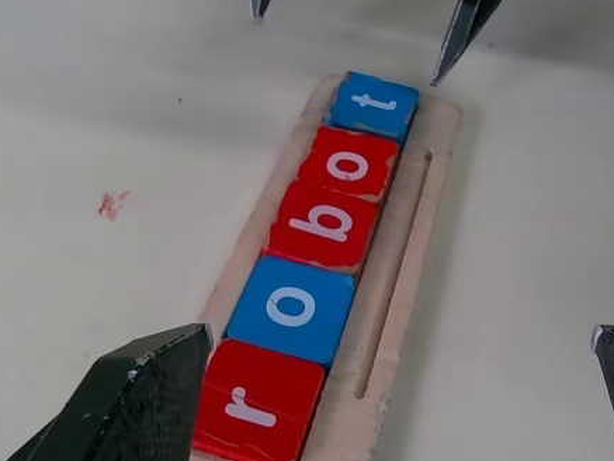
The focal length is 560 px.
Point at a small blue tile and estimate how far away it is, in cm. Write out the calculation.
Pixel: (292, 307)
Opposite edges: (243, 293), (344, 322)
Size in pixels = √((344 − 243)² + (322 − 293)²) = 105 px
Real size ≈ 3.0 cm
Distance = focal length × real size ÷ size in pixels = 560 × 3.0 ÷ 105 = 16.0 cm
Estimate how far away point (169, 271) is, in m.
0.173
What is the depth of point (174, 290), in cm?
17.0
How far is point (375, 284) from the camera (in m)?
0.175
